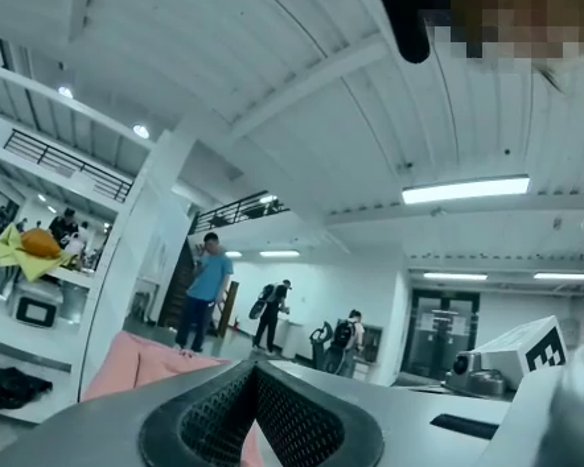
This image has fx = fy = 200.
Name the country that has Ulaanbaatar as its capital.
Ulaanbaatar is the capital of Mongolia.
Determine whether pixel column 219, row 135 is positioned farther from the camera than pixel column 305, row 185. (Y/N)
N
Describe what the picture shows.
A tilted wide-angle view from a gripper shows a large room with a white beamed ceiling, pink fabric by a grey surface, a white box with a black-and-white marker, and people standing farther back, some with backpacks.
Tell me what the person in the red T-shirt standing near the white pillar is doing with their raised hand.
The T-shirt is blue, not red; the hand is held up near their face.
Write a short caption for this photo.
A gripper's-eye view of a bright, white-walled indoor space with several people standing in the background.
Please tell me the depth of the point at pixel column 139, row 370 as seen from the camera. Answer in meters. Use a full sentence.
As far as I can tell, the point at pixel column 139, row 370 is 0.52 m from the camera.
